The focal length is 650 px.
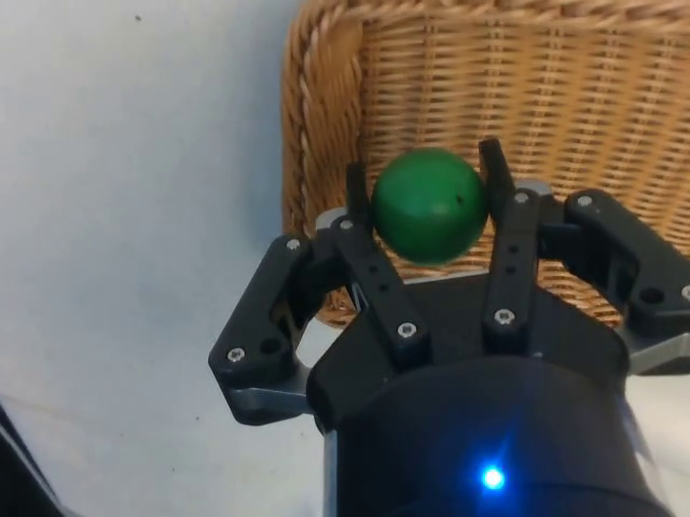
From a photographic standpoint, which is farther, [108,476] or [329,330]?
[108,476]

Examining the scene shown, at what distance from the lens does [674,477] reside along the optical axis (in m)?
0.56

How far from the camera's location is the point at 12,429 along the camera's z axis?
0.55 meters

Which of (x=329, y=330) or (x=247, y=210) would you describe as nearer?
(x=247, y=210)

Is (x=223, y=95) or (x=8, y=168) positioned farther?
(x=8, y=168)

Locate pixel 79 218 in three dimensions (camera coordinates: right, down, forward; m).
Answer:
(-0.157, -0.030, 0.386)

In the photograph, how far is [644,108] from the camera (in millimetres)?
316

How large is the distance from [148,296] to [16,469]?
0.28 metres

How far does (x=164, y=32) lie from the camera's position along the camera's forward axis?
12.10 inches

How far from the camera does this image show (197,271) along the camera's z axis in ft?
1.36

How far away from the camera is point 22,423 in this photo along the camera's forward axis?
540 millimetres

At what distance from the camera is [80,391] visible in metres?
0.51

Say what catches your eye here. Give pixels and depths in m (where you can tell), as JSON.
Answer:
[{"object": "green ball", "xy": [429, 205]}, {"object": "brown wicker basket", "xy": [561, 97], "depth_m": 0.314}]

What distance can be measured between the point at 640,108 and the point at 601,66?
0.105ft

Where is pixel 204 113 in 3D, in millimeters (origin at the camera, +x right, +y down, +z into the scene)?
(-73, -80, 336)

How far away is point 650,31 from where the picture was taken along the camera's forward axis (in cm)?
23.5

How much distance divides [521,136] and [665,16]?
106 millimetres

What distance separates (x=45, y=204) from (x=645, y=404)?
43.0cm
